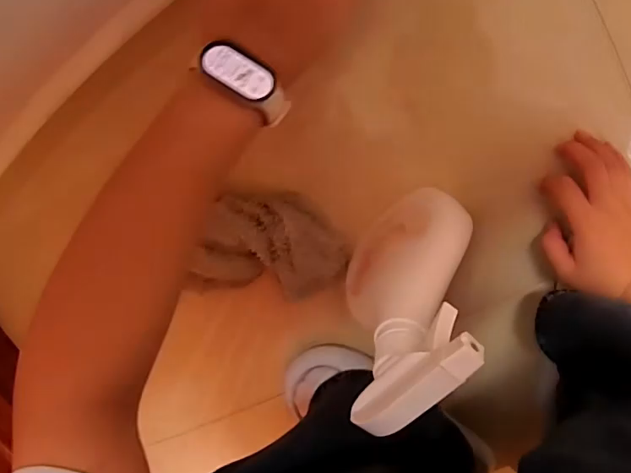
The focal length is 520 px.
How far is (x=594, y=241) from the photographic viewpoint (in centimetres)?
34.8

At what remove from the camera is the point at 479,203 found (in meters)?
0.436

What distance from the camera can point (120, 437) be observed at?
0.732ft

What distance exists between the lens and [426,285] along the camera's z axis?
0.337 metres

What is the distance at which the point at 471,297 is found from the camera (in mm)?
467

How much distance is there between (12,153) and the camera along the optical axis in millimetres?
381

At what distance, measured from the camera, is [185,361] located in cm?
87.3

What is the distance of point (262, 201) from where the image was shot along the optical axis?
17.45 inches

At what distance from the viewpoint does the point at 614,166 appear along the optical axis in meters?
0.355

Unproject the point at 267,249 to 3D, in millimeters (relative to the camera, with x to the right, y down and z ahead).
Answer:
(-40, 11, 434)
